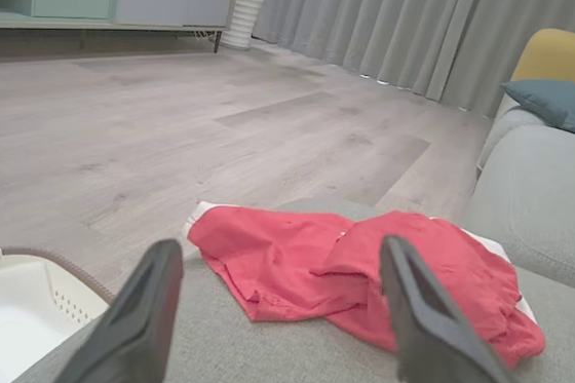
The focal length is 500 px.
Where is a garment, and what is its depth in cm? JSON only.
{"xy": [293, 261], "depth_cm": 41.3}
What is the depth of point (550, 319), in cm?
42.7
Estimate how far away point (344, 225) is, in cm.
44.8
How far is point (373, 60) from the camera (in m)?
3.872
